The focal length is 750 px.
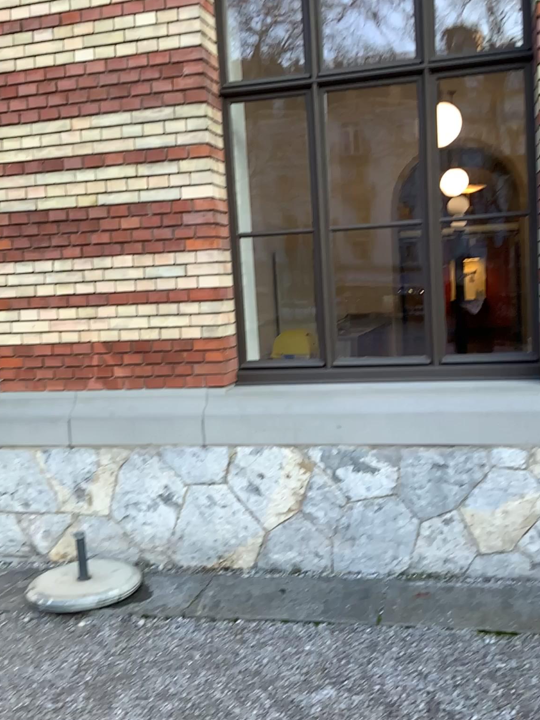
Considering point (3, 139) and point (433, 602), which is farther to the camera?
point (3, 139)

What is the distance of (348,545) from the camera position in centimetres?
401

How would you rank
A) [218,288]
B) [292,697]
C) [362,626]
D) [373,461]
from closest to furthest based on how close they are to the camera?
[292,697] < [362,626] < [373,461] < [218,288]

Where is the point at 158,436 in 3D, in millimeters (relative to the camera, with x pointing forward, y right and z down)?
(4221, -624, 427)

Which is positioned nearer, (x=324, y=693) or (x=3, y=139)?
(x=324, y=693)

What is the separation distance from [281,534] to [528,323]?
174cm

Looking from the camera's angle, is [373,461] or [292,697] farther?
[373,461]

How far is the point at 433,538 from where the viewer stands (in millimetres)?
3882

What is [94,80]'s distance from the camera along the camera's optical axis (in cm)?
420

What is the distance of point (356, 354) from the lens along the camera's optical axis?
424 cm

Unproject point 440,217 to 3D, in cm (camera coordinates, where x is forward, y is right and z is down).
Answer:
(406, 94, -78)

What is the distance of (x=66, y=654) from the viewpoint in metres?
3.40

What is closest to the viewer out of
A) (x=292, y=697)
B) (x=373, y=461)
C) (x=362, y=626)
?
(x=292, y=697)

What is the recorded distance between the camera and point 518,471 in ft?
12.2

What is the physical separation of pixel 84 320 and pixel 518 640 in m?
2.84

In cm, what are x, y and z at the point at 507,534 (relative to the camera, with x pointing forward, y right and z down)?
(379, 121, 89)

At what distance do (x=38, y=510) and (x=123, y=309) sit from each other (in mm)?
1301

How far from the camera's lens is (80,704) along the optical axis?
2.99m

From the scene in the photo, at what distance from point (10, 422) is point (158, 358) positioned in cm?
98

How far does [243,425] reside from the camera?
4.09m

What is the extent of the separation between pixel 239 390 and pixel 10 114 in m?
2.07

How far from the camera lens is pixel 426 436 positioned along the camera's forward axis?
12.6ft

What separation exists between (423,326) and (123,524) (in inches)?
80.9
